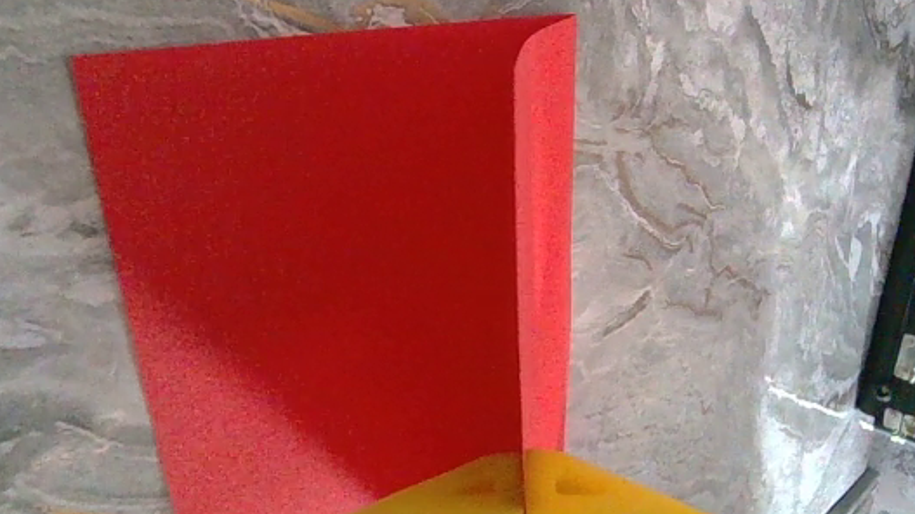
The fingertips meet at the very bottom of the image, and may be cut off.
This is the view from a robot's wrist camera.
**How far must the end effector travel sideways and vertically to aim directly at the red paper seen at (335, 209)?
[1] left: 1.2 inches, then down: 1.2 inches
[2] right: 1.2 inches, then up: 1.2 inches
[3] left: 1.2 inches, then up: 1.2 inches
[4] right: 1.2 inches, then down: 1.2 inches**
[3]

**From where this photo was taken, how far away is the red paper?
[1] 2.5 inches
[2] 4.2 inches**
[2]

